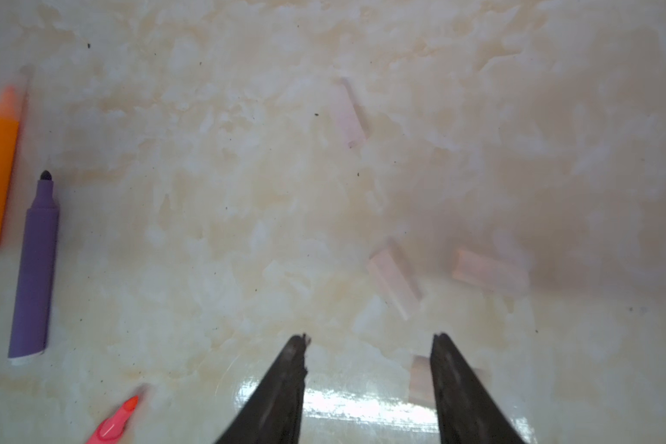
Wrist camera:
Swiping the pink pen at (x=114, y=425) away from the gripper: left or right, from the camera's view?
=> left
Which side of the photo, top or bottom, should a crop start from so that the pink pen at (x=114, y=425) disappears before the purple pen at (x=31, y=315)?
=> bottom
